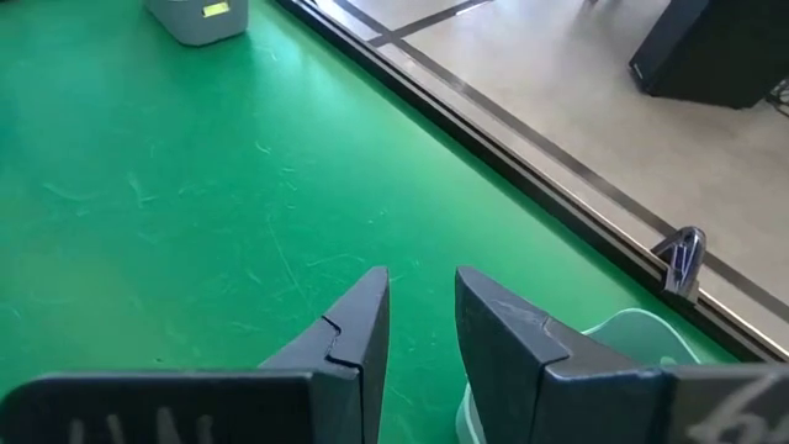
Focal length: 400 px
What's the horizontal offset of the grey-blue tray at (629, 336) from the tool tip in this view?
159 millimeters right, more or less.
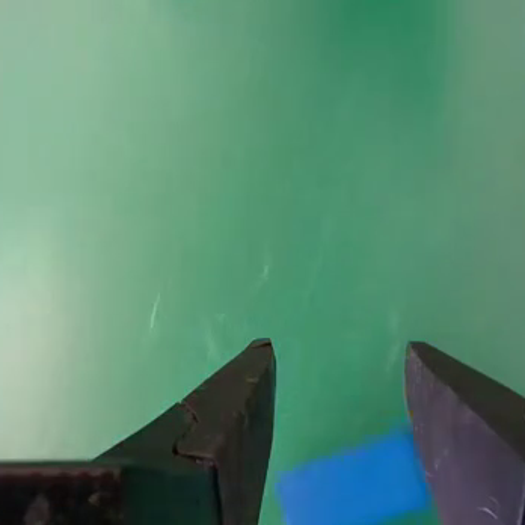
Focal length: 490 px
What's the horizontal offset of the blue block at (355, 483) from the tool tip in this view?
13 millimeters right, more or less.
